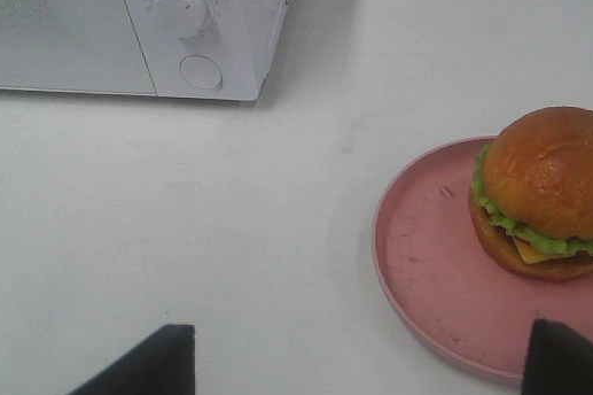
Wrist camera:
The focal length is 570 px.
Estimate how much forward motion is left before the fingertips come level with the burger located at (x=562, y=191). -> 235 mm
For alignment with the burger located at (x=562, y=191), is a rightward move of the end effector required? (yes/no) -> yes
